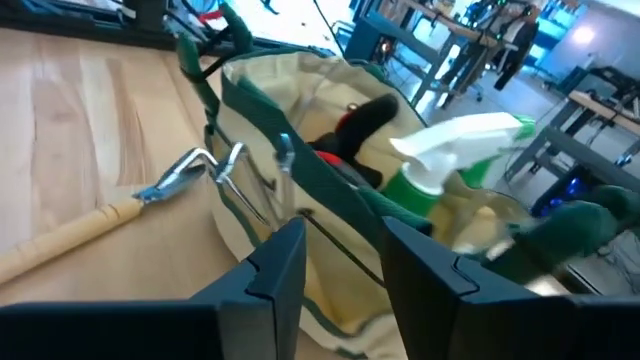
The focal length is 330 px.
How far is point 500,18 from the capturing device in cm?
313.3

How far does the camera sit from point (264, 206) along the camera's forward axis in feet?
0.57

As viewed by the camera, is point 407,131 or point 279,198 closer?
point 279,198

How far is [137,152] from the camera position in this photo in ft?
1.00

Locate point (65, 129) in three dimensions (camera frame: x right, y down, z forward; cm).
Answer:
(-23.3, -4.4, 29.5)

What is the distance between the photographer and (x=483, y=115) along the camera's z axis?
178 millimetres

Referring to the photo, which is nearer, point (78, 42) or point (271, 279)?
point (271, 279)

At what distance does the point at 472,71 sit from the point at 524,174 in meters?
1.19

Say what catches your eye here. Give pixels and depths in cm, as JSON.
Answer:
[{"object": "fork", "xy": [190, 171], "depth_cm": 29.6}]

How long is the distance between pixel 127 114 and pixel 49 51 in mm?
144

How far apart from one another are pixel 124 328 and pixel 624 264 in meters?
3.35

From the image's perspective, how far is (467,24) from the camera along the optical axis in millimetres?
3121

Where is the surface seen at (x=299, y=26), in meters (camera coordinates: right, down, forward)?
(-0.230, -1.765, 3.779)

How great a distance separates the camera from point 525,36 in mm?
3584

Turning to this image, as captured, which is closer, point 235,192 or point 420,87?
point 235,192

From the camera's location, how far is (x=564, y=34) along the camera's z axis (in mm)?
3841

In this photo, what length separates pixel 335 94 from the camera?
0.792 ft

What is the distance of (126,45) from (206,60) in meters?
0.11
